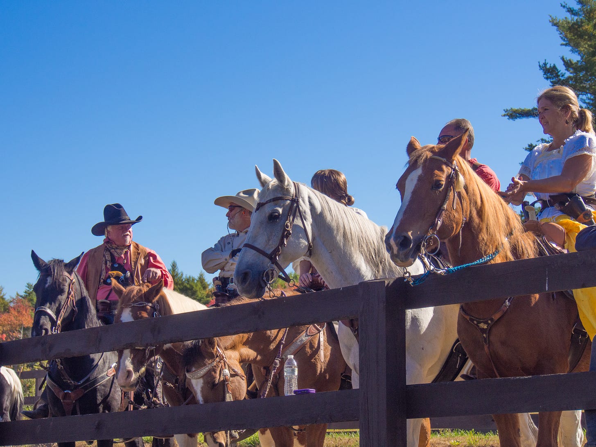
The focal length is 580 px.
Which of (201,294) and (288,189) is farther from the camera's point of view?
(201,294)

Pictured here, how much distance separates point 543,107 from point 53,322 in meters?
4.99

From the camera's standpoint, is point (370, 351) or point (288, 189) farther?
point (288, 189)

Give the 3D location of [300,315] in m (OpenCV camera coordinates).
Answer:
(0.01, 0.48, 3.06)

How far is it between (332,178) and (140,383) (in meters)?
3.00

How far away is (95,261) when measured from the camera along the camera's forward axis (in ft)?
24.0

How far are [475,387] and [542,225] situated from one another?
178 cm

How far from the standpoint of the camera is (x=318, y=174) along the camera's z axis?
596cm

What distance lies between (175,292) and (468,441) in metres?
4.79

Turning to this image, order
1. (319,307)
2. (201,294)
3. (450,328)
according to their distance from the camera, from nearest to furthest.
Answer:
(319,307) < (450,328) < (201,294)

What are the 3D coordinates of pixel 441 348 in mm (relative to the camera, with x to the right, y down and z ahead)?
(1098, 958, 4441)

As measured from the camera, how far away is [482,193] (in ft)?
12.0

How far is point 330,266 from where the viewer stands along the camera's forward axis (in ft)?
14.8

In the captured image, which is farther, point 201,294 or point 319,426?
point 201,294

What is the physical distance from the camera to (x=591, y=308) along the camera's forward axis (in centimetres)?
324

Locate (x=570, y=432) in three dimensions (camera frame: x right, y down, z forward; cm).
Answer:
(201, 154, 429)

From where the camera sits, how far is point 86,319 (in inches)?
246

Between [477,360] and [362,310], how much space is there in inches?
47.4

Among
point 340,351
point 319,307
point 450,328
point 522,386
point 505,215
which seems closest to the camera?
point 522,386

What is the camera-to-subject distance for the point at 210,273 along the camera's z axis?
765 centimetres

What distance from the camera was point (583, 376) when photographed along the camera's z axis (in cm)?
232

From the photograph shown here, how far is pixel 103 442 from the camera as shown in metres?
5.59

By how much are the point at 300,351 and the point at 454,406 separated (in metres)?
2.85
